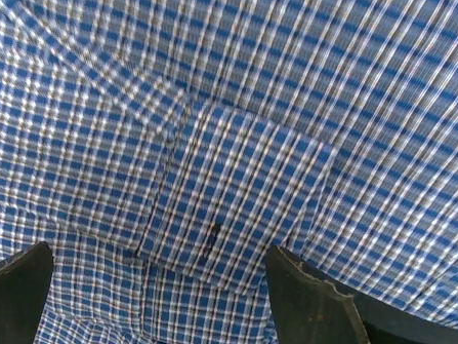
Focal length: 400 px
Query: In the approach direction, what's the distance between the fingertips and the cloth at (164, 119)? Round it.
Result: Around 3 centimetres.
